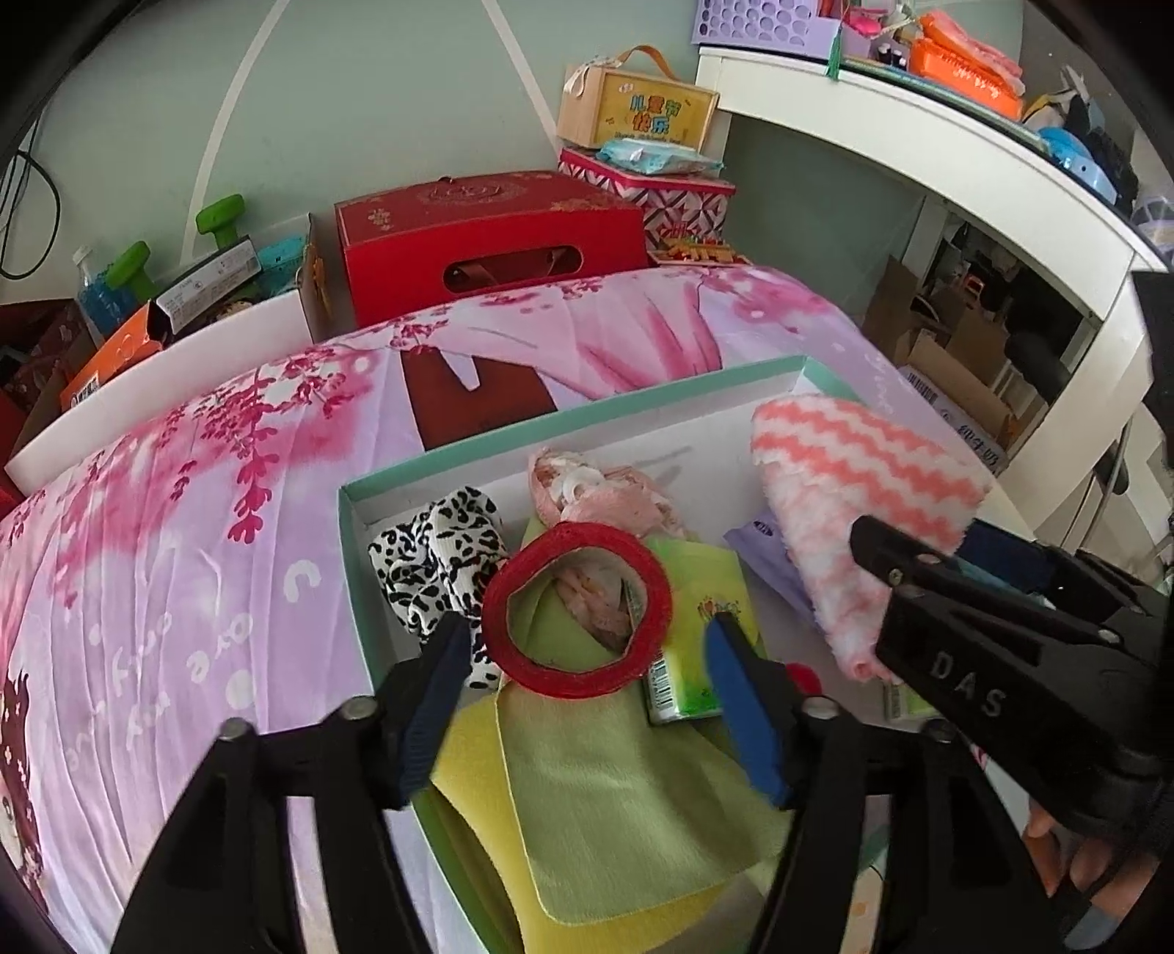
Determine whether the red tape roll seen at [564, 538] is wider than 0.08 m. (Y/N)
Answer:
N.
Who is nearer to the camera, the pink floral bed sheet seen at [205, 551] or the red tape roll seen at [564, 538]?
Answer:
red tape roll
